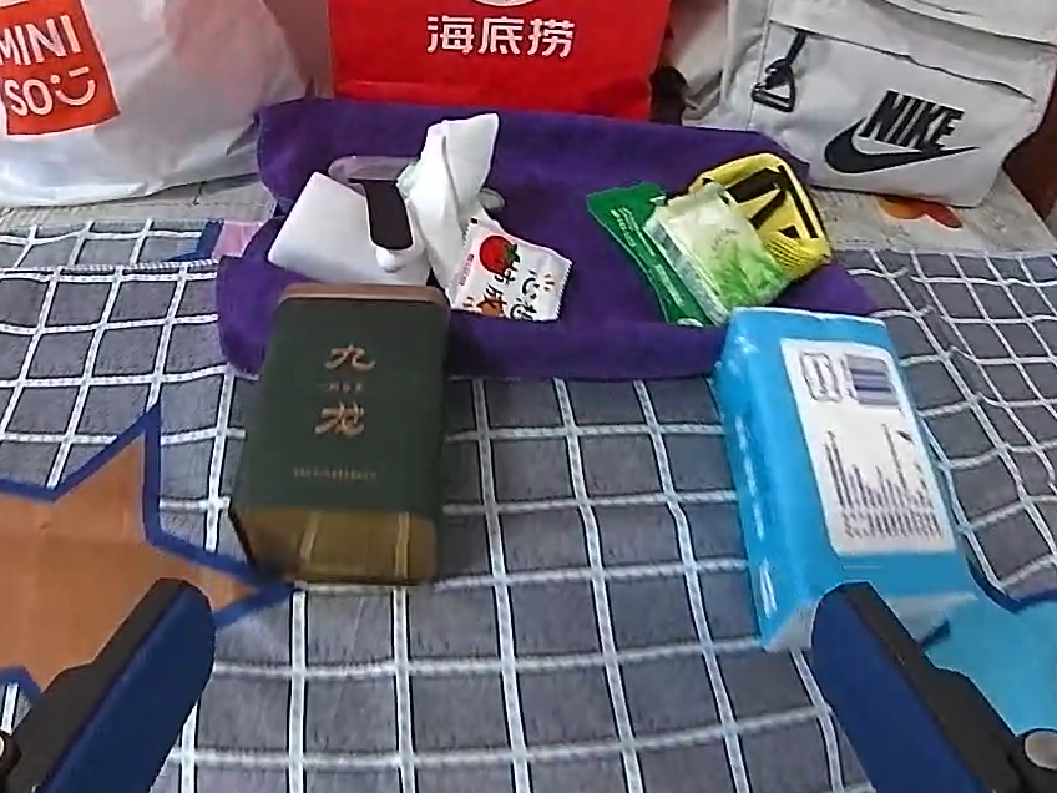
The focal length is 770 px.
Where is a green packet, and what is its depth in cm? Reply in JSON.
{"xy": [702, 252], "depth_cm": 40.9}
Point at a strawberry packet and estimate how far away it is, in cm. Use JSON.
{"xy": [515, 277], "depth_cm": 40.8}
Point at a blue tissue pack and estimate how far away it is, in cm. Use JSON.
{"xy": [839, 470], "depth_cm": 30.3}
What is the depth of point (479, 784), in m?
0.259
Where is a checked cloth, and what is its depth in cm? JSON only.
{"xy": [527, 732], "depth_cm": 27.6}
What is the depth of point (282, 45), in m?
0.463
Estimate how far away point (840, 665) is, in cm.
10.2
